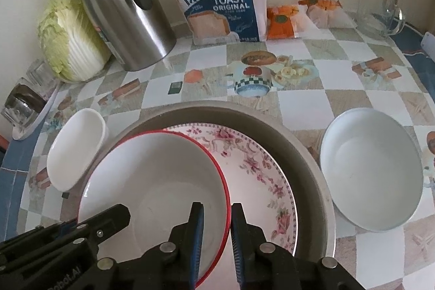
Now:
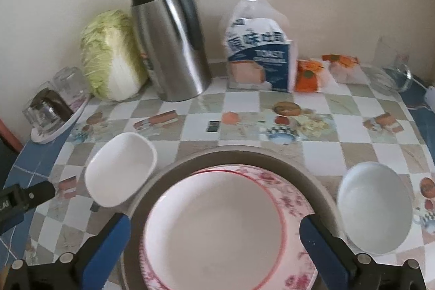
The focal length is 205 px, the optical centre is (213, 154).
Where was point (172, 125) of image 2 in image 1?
[134, 94]
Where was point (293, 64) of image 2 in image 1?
[261, 10]
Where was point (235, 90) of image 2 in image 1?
[200, 47]
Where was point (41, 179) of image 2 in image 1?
[22, 175]
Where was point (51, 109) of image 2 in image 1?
[25, 103]
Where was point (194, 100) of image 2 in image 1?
[157, 65]
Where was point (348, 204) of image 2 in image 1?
[339, 163]
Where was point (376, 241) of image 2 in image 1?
[378, 210]
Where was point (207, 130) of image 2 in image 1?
[169, 92]
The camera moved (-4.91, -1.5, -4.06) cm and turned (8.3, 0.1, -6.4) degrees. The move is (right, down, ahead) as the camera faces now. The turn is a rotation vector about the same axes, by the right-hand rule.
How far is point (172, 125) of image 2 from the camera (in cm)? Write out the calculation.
Match in image 1: (134, 94)
Lens distortion: too large to triangulate
Estimated depth ≈ 36.6 cm
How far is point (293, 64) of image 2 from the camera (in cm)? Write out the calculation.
Match in image 1: (261, 10)
Lens distortion: too large to triangulate
Estimated depth ≈ 31.5 cm
